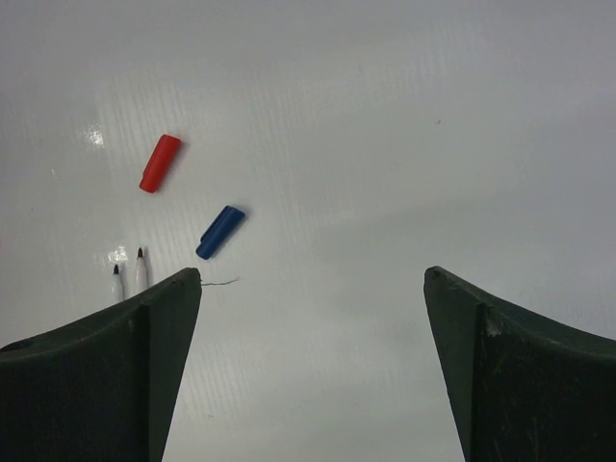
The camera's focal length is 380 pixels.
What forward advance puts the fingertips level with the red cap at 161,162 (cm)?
About 11.4cm
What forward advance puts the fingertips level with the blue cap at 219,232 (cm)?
About 7.7cm
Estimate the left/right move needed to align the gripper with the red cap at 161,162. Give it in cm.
Left 10.1cm
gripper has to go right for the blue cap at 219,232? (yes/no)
No
